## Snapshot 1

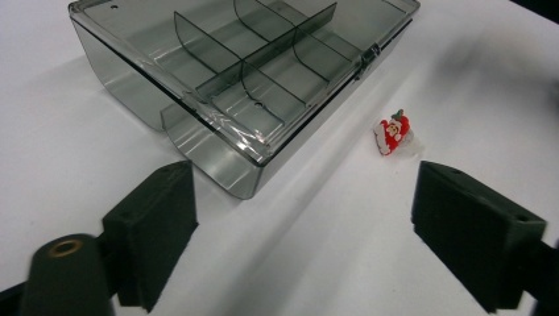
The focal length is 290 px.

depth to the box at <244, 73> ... 18.6 cm
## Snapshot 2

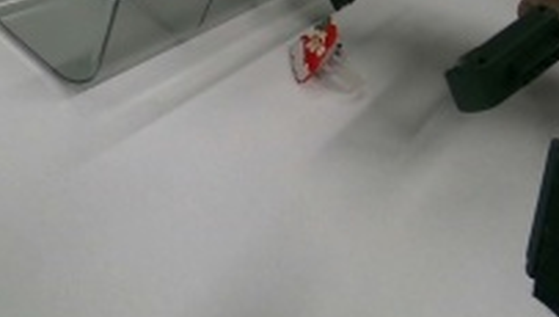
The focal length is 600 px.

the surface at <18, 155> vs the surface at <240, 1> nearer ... the surface at <18, 155>
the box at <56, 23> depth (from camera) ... 19.1 cm
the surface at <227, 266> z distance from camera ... 18.4 cm
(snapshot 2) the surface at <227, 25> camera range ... 27.2 cm
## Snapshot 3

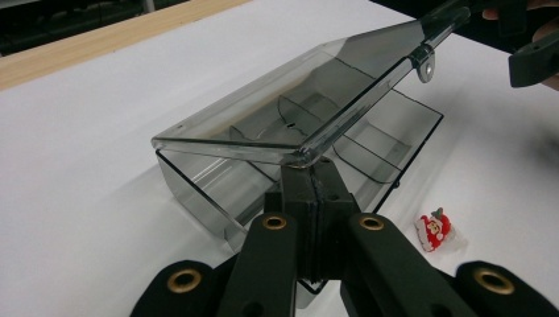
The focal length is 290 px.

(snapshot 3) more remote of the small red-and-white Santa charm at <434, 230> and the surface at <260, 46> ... the surface at <260, 46>
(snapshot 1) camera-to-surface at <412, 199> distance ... 17.9 cm
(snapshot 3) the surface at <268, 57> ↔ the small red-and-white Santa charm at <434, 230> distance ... 25.2 cm
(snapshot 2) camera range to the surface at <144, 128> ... 20.7 cm
